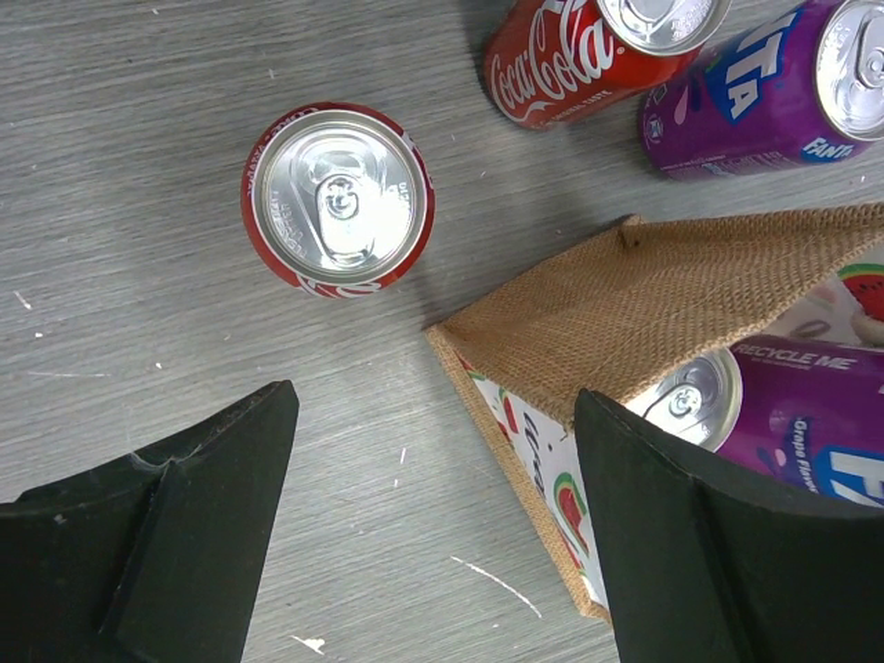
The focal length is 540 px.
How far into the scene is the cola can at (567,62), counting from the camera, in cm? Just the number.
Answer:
19.9
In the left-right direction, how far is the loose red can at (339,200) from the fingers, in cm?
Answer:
left by 3.0
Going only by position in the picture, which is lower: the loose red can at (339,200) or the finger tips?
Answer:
the finger tips
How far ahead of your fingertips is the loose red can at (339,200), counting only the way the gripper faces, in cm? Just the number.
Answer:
5.7
